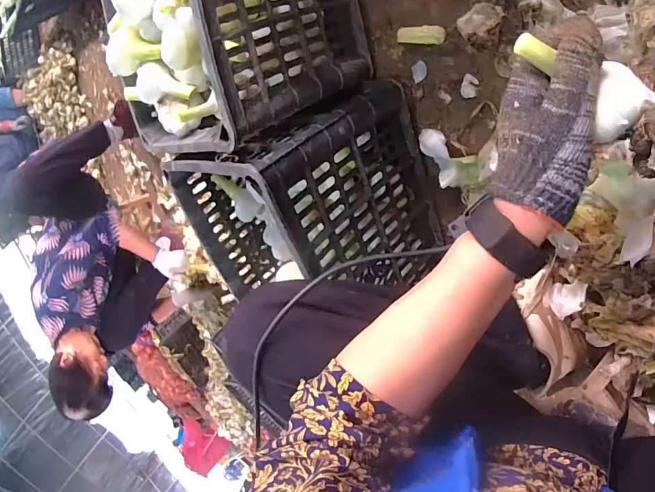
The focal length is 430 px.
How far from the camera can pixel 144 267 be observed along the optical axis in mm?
1335

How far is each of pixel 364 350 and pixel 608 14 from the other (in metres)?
0.334

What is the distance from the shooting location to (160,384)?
263.3cm

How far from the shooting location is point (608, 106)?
0.195 metres

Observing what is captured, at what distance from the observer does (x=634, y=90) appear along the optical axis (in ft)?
0.615

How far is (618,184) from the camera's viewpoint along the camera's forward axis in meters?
0.292

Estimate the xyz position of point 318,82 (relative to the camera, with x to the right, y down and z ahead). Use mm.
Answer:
(-19, -182, 457)

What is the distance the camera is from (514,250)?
0.232 m

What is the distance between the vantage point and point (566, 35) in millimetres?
191

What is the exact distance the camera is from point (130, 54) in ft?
1.483

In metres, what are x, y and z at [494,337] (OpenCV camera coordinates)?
(0.183, 0.104, 0.439)

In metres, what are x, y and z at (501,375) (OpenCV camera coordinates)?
(0.186, 0.146, 0.425)

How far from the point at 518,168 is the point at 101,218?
1227 millimetres

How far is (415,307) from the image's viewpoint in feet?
0.819

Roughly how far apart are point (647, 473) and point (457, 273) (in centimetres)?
19.7
